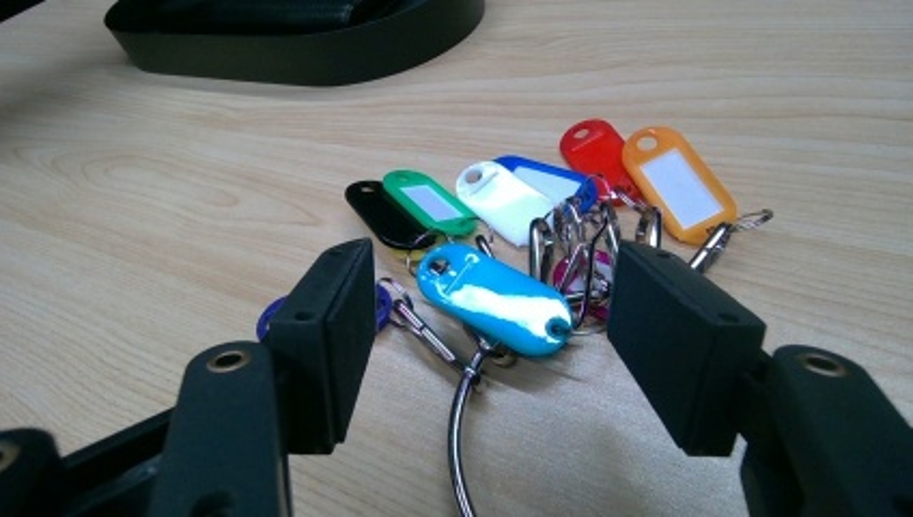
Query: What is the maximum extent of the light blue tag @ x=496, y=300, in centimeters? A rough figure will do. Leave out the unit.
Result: 5
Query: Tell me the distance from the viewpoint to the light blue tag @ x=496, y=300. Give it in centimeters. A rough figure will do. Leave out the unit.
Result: 13
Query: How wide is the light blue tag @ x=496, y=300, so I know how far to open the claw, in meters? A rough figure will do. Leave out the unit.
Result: 0.02
